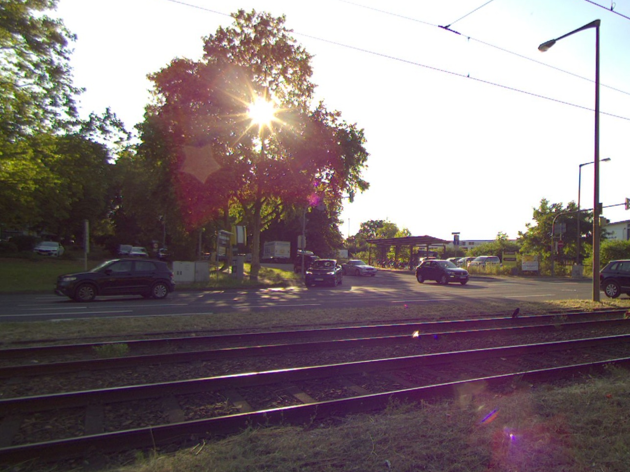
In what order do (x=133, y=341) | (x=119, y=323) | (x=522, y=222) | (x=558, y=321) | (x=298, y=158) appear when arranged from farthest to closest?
(x=522, y=222), (x=298, y=158), (x=558, y=321), (x=119, y=323), (x=133, y=341)

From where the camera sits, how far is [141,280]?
19.3 m

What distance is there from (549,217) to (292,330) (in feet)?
134

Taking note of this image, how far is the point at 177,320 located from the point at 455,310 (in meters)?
6.97

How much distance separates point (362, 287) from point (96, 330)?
1654 centimetres

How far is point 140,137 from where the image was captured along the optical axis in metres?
40.4

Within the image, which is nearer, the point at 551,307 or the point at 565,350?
the point at 565,350

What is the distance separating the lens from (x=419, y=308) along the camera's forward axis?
12710mm

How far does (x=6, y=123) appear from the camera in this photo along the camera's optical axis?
25068mm

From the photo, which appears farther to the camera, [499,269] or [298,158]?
[499,269]

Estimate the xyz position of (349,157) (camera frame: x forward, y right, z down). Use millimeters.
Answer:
(40268, 2913, -6245)

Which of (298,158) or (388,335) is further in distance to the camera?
(298,158)

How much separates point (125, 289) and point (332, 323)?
11027mm

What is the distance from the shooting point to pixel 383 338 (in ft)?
29.3

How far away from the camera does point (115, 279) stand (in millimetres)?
18922

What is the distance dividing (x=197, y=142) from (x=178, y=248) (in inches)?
795

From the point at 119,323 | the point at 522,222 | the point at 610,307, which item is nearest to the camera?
the point at 119,323

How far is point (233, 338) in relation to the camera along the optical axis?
30.7ft

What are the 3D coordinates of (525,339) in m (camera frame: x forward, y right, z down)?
(8.60, 3.94, 1.87)

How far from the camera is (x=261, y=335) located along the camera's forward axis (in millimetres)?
9557

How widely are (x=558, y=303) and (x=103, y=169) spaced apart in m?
23.5

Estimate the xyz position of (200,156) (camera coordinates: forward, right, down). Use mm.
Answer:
(31967, -7142, -4829)

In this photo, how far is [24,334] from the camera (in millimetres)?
8914
